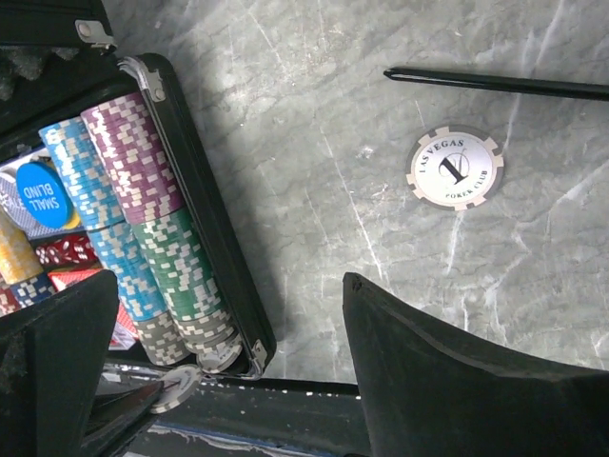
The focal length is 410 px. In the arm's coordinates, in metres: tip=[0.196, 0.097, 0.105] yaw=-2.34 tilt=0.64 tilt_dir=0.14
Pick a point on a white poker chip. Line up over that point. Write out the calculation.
White poker chip: at (454, 170)
Going straight down, the gripper lands at: (326, 187)
Gap right in the image ≈ 0.059 m
Gap up in the image ≈ 0.021 m
Image right, in the arm's axes = (cos(yaw), sin(yaw)) = (cos(-2.34), sin(-2.34)) = (-0.696, -0.718)
Image up, in the arm's axes = (-sin(yaw), cos(yaw)) = (0.718, -0.696)
Move = gap right × image right + gap up × image up = 0.059 × (-0.696, -0.718) + 0.021 × (0.718, -0.696) = (-0.026, -0.057) m
Target = tip + move = (0.196, 0.097) + (-0.026, -0.057) = (0.170, 0.040) m
Length of the move = √((-0.026)² + (-0.057)²) = 0.063 m
Lined up before the move (within 0.02 m)? 0.063 ≥ 0.02, so no
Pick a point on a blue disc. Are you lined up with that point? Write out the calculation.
Blue disc: at (42, 192)
Going straight down, the gripper lands at: (326, 187)
Gap right in the image ≈ -0.188 m
Gap up in the image ≈ -0.027 m
Image right, in the arm's axes = (cos(yaw), sin(yaw)) = (cos(-2.34), sin(-2.34)) = (-0.696, -0.718)
Image up, in the arm's axes = (-sin(yaw), cos(yaw)) = (0.718, -0.696)
Move = gap right × image right + gap up × image up = -0.188 × (-0.696, -0.718) + (-0.027) × (0.718, -0.696) = (0.111, 0.154) m
Target = tip + move = (0.196, 0.097) + (0.111, 0.154) = (0.307, 0.251) m
Length of the move = √(0.111² + 0.154²) = 0.190 m
Lined up (within 0.02 m)? 0.190 ≥ 0.02, so no
